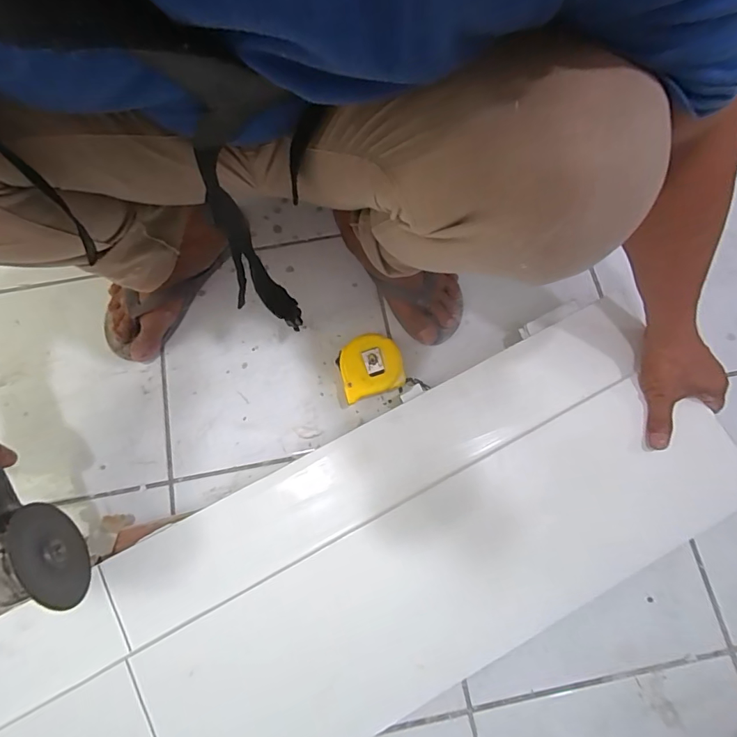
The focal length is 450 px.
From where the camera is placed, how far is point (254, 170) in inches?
17.43

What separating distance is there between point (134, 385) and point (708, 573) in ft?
2.377

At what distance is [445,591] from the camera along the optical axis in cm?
46.7

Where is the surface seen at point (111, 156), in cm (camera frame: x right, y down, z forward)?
(-19.8, -16.3, 34.7)

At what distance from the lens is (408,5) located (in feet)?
0.591

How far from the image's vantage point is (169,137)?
36.8 cm

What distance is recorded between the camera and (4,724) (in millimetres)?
432

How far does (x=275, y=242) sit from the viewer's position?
635 millimetres

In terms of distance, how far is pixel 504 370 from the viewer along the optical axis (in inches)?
21.10

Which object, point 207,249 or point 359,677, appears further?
point 207,249

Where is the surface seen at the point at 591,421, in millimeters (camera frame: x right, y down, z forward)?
(254, 61, 511)

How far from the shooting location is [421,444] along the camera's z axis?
1.642 ft

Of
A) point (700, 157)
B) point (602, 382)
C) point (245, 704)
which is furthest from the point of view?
point (602, 382)

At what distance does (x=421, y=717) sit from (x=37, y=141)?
2.012ft

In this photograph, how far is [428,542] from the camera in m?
0.485

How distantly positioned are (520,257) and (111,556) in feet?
1.653

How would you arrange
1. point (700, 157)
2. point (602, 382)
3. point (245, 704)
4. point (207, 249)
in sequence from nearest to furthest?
point (700, 157) < point (245, 704) < point (602, 382) < point (207, 249)

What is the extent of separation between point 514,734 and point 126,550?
45.5 cm

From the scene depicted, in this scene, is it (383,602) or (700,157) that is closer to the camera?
(700,157)

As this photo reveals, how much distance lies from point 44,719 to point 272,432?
0.345 meters

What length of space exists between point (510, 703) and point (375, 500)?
259 millimetres

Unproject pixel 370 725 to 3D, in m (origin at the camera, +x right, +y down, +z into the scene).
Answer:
(0.002, 0.349, 0.439)

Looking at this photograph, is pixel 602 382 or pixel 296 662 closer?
pixel 296 662
